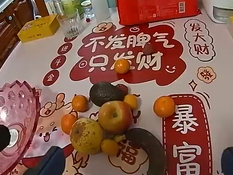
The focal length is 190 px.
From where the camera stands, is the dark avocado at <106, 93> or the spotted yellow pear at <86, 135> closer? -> The spotted yellow pear, by the look of it.
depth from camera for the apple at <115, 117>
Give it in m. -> The apple at <115, 117> sits about 0.356 meters away.
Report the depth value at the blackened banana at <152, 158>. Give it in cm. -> I'd say 32.2 centimeters.
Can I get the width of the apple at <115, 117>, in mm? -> The apple at <115, 117>: about 67 millimeters.
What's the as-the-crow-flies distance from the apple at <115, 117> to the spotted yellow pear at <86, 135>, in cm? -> I get 6.6 centimeters.
